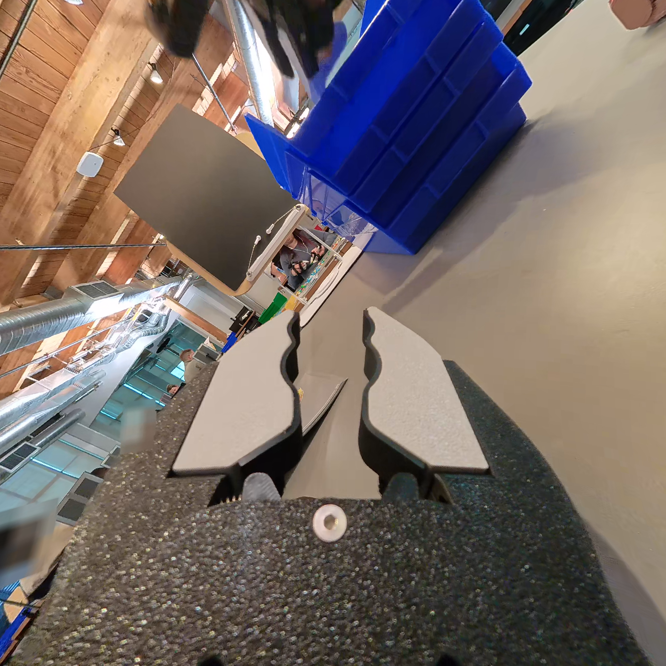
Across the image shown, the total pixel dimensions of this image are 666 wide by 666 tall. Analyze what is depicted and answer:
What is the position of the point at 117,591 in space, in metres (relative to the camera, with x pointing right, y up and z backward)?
(-0.032, -0.039, -0.042)

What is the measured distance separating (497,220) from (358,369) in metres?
0.175

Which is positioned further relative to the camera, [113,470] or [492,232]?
[492,232]

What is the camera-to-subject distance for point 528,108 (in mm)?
323

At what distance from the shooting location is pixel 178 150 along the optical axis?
0.685 metres

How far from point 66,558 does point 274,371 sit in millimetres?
56

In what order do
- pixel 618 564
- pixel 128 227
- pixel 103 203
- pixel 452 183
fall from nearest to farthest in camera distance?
pixel 618 564, pixel 452 183, pixel 103 203, pixel 128 227

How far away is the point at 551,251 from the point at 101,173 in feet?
16.987

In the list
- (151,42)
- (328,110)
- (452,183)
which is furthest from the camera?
(151,42)

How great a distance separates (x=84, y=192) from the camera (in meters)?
3.648

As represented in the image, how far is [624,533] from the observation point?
0.078m

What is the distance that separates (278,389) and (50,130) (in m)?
4.251

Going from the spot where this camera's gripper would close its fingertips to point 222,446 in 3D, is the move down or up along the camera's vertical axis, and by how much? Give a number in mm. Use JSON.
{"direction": "down", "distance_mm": 37}

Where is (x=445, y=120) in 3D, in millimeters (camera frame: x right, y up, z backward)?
(113, 214, -282)

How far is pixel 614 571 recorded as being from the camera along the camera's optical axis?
75 mm

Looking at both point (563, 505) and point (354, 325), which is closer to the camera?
point (563, 505)

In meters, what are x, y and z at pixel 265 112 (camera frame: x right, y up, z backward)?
(-1.142, 3.745, -4.754)

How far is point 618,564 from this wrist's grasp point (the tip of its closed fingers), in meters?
0.126

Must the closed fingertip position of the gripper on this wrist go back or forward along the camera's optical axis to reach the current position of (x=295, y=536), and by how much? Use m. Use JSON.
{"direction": "back", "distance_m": 0.096}

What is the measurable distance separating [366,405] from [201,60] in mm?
5299

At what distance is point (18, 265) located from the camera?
9.919 ft

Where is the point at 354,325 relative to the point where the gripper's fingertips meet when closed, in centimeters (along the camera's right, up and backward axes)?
(2.8, -0.1, -21.0)

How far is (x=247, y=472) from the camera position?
2.52 inches

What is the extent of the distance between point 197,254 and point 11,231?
3869mm

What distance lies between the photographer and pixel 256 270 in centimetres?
65.2

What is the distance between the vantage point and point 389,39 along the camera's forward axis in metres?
0.254
